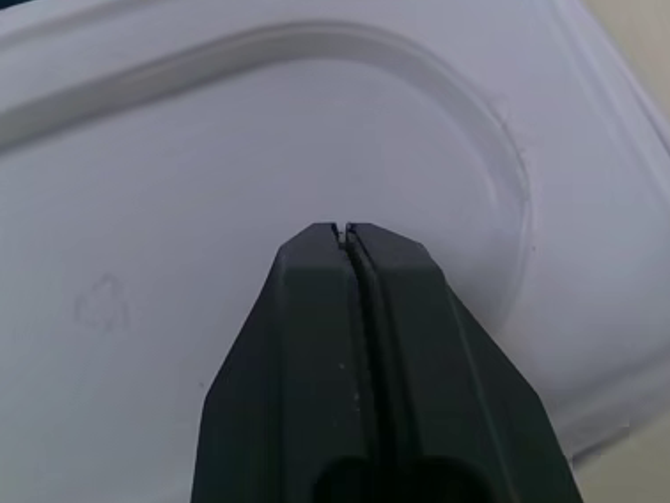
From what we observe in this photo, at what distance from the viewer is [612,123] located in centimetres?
10.9

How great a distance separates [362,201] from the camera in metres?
0.10

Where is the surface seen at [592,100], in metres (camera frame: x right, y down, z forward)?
(0.040, -0.024, 0.110)

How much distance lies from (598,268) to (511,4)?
0.143ft

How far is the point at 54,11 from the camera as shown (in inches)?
3.85

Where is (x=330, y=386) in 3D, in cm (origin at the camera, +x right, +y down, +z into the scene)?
(-0.1, 1.2, 6.4)

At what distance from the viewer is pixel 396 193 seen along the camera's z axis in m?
0.11

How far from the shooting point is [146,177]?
3.95 inches

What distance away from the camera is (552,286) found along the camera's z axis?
10.1cm

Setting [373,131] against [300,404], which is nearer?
[300,404]

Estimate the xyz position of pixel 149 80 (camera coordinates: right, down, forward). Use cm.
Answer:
(-2.8, -2.6, 10.1)

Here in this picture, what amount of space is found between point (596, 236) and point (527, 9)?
0.04m

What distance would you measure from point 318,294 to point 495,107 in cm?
5.0

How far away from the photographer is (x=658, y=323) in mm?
101

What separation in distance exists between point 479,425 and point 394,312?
0.045 feet

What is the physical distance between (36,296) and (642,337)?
83 millimetres

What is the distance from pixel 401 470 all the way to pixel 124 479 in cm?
4.5

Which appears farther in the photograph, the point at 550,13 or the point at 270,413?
the point at 550,13

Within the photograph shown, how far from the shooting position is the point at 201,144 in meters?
0.10

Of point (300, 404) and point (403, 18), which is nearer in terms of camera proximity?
point (300, 404)

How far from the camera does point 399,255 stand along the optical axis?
3.25 inches
